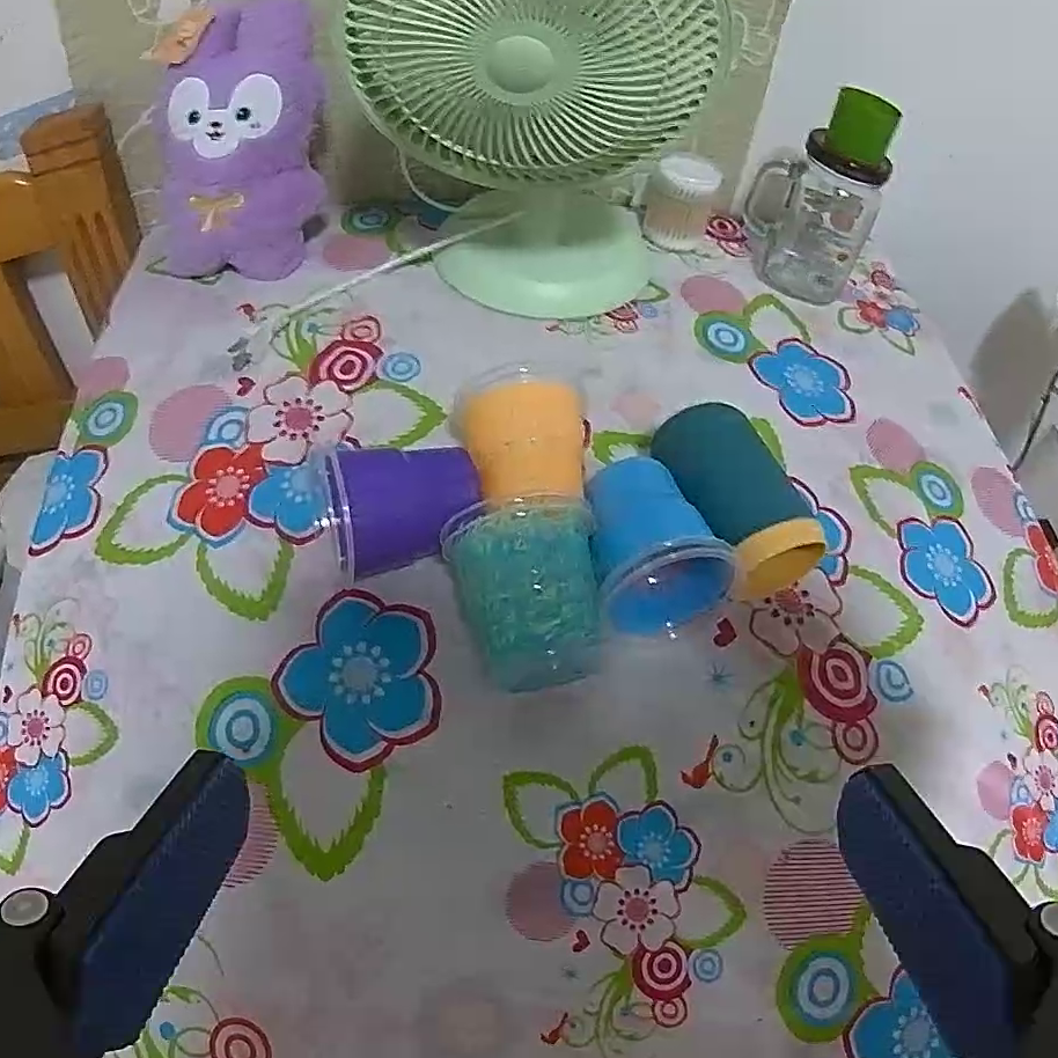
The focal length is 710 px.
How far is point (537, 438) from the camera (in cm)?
36.7
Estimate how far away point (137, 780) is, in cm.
30.5
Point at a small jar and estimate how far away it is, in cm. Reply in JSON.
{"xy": [682, 188], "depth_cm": 52.3}
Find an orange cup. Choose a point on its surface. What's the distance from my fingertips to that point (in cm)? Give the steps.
Where the fingertips would meet: at (536, 738), depth ≈ 13.1 cm
Orange cup: at (515, 418), depth ≈ 36.9 cm
Ahead = object depth - fingertip depth = 36.9 - 13.1 = 23.8 cm
Right of the fingertips ≈ -1.2 cm
Down from the fingertips ≈ -10.6 cm
Distance = sqrt(ahead^2 + right^2 + down^2) = sqrt(23.8^2 + (-1.2)^2 + (-10.6)^2) = 26.1 cm
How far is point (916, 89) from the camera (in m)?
0.51
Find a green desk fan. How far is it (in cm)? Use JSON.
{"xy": [534, 26], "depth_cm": 28.2}
